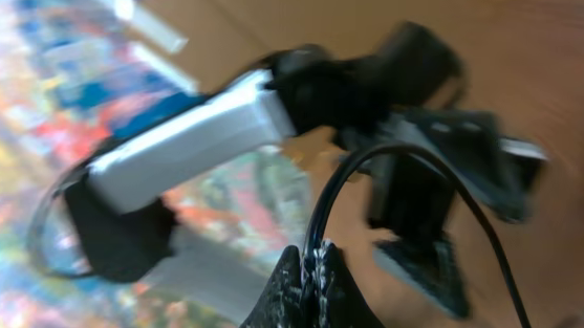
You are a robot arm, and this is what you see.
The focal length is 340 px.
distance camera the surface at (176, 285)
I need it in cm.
37.9 cm
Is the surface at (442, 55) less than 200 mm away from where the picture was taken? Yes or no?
no
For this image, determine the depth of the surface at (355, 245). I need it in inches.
26.7 in
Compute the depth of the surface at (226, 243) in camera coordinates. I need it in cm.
119.8 cm
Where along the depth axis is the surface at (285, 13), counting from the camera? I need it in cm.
77.2 cm
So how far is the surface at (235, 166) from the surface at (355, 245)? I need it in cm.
47.8 cm
